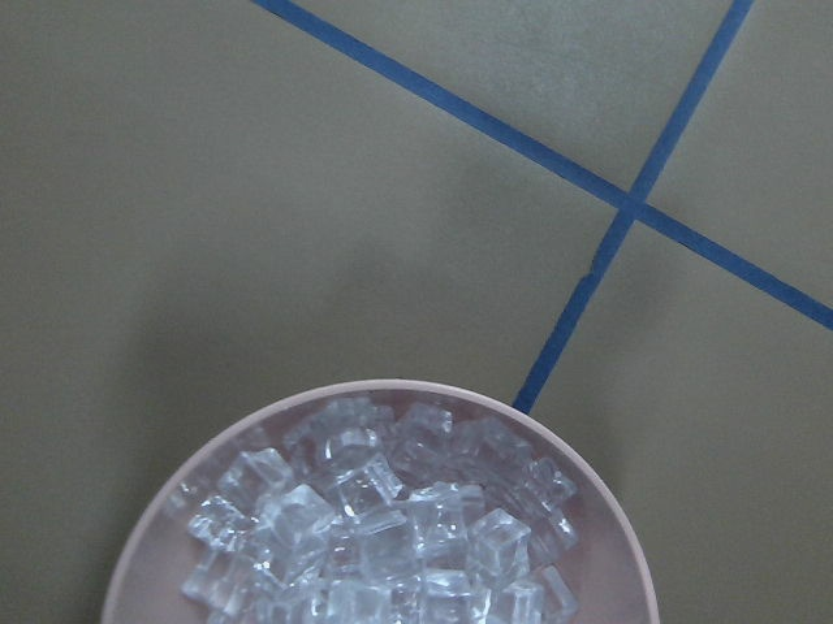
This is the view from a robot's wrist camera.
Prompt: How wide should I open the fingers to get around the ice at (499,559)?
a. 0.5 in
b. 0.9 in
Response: b

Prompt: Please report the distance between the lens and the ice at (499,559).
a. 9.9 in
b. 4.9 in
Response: a

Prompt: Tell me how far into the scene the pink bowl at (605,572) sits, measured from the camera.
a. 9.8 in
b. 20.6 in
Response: a

